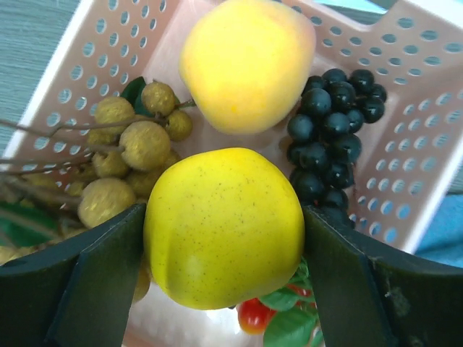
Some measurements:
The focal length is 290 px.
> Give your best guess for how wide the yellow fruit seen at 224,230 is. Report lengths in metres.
Something like 0.070 metres.
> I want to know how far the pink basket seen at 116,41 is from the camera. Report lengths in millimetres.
Looks like 183 millimetres.
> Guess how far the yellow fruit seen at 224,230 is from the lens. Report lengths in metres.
Looks like 0.108 metres.
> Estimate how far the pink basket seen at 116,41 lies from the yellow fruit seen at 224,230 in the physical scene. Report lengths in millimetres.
150 millimetres
